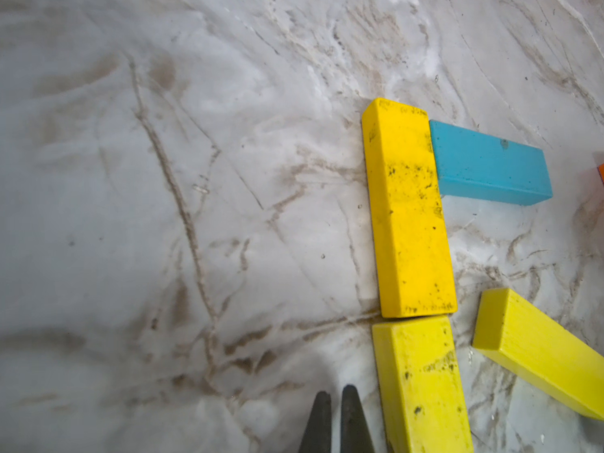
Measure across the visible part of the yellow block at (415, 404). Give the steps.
Physical span ~ 3.1 cm
Opposite edges: (383, 409), (463, 398)
Span in the image = sqrt((463 - 383)**2 + (409 - 398)**2) = 81 px
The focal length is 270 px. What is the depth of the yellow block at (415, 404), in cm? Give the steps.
Distance = focal length * physical span / span in the image = 270 * 3.1 / 81 = 10.3 cm
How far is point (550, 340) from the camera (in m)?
0.132
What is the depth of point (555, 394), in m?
0.137
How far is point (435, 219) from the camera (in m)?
0.119
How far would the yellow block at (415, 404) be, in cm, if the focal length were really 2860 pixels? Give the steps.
Distance = focal length * physical span / span in the image = 2860 * 3.1 / 81 = 109.5 cm
